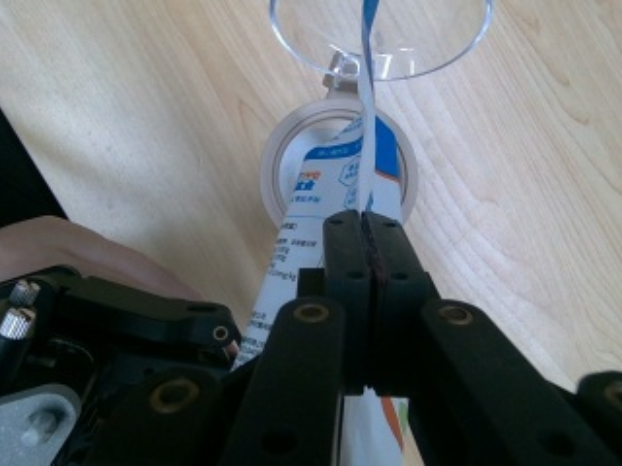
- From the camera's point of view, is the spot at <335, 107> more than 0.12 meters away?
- Yes.
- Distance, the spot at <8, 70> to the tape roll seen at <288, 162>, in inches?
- 9 inches.
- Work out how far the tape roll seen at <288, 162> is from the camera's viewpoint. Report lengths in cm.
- 21 centimeters.
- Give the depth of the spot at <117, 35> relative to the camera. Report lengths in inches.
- 11 inches.
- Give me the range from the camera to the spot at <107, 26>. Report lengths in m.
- 0.29 meters.
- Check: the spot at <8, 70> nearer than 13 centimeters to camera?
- No.
